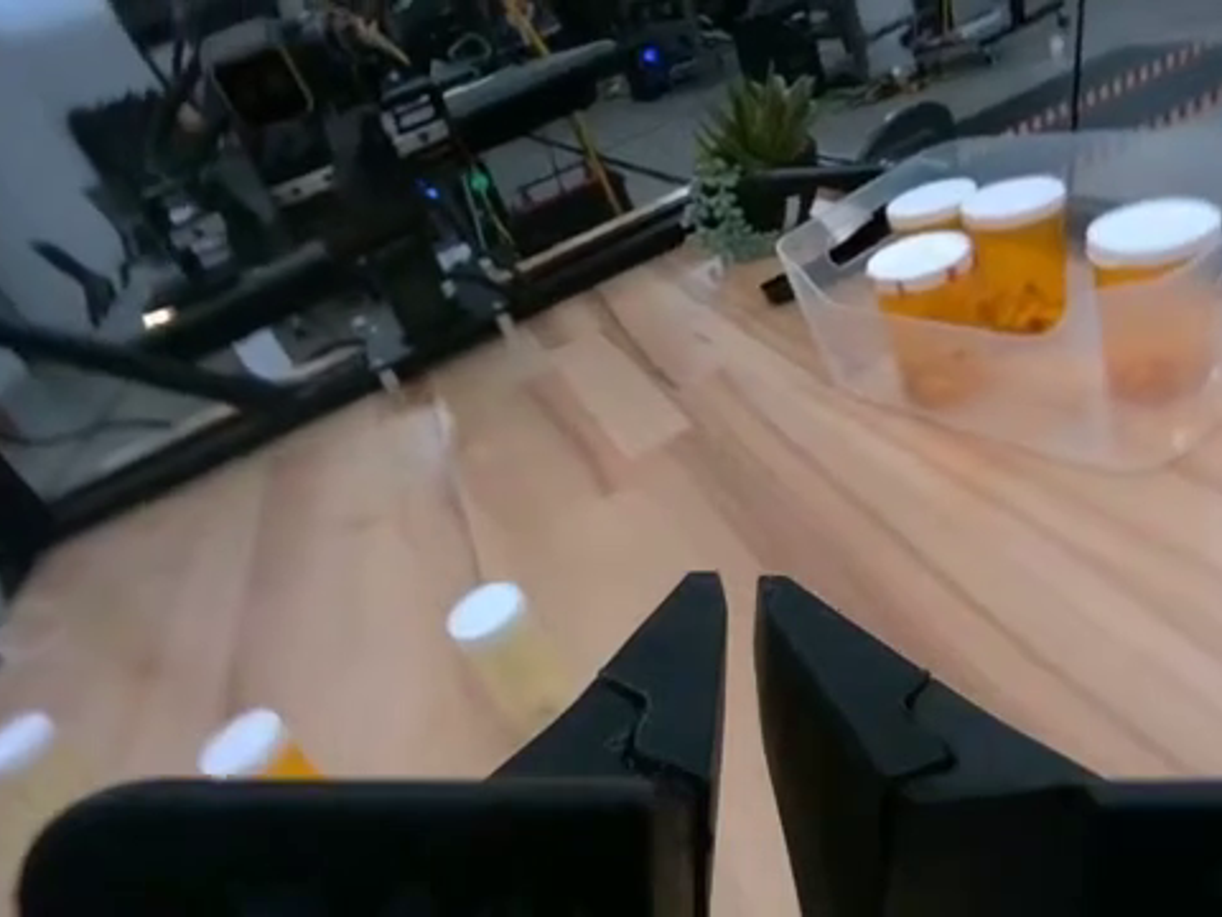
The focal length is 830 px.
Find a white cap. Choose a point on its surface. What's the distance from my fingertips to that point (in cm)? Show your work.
Where the fingertips would meet: at (748, 603), depth ≈ 10.9 cm
White cap: at (1011, 202), depth ≈ 38.7 cm
Ahead = object depth − fingertip depth = 38.7 − 10.9 = 27.8 cm
Right of the fingertips ≈ 15.2 cm
Down from the fingertips ≈ -14.1 cm
Total distance = √(ahead² + right² + down²) = √(27.8² + 15.2² + (-14.1)²) = 34.7 cm
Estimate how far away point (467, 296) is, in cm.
72.9
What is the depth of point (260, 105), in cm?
47.3
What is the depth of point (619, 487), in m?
0.442
